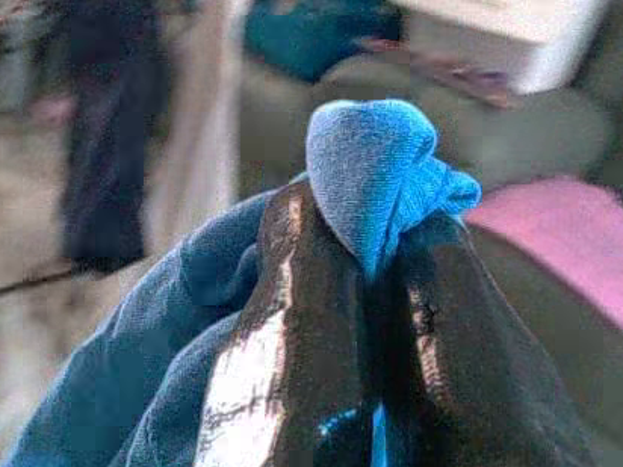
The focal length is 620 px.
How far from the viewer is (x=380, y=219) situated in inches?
2.86

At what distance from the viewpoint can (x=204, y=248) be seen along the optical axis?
0.12 meters

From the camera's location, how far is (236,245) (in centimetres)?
11.4

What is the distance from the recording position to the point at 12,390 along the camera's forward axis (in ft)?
3.32

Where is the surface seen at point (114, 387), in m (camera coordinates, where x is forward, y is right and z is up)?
(0.137, -0.043, -0.034)

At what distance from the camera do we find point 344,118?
7.7 cm

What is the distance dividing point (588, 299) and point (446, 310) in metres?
0.93

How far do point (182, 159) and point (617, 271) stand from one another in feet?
2.31

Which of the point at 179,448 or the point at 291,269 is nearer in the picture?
the point at 291,269

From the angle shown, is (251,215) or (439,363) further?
(251,215)

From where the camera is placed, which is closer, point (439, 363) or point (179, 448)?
point (439, 363)

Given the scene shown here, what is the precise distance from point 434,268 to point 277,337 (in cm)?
2.0

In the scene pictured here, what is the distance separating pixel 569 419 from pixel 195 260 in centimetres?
7.7

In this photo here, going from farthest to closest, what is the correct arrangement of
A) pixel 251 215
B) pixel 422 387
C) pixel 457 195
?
pixel 251 215, pixel 457 195, pixel 422 387

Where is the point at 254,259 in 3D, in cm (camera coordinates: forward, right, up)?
(10.8, -1.0, -0.4)

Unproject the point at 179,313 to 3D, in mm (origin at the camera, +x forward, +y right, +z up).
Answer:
(124, -26, -16)

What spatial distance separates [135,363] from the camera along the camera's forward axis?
13.3 centimetres

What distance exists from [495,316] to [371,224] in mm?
17

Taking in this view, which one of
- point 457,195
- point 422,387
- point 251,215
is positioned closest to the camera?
point 422,387

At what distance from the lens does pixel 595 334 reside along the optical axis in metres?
0.91

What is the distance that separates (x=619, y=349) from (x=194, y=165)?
65.9 centimetres

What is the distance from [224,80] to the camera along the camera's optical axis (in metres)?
0.78

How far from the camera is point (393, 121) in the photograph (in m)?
0.07
